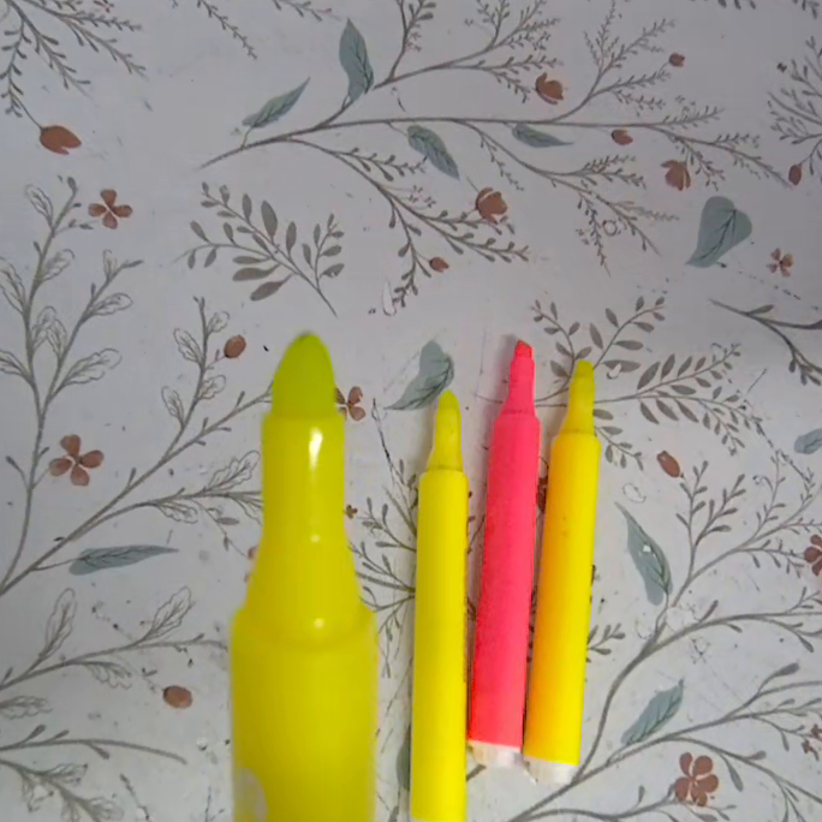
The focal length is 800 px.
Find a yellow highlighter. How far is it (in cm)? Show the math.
Position in the image: (303, 647)
Edges: (233, 772), (375, 772)
Size in the image = 375 - 233 = 142 px
Real size ≈ 1.4 cm
Depth = focal length · real size / size in the image = 800 · 1.4 / 142 = 7.9 cm
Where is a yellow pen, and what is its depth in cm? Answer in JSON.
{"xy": [439, 571], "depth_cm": 23.6}
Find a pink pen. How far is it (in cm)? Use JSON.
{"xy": [512, 486], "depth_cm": 24.7}
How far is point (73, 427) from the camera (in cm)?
23.4
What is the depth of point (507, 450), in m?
0.25
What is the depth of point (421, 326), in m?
0.26
